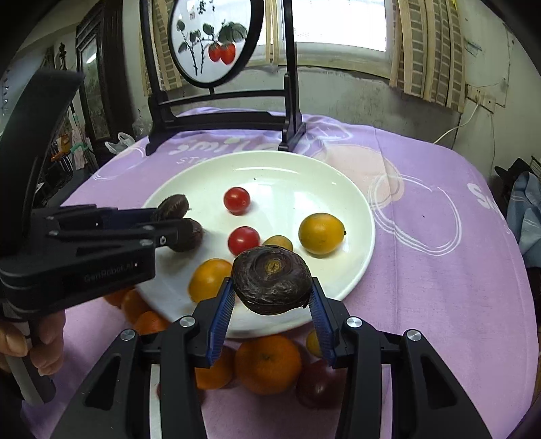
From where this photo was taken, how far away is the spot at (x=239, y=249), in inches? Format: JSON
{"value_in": 7.1}
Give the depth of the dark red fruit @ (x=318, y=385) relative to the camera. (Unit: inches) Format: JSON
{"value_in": 3.9}
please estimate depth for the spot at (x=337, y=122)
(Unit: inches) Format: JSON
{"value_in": 16.7}
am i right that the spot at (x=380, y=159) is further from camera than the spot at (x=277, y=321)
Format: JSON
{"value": true}
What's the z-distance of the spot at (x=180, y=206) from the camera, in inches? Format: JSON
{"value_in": 6.1}
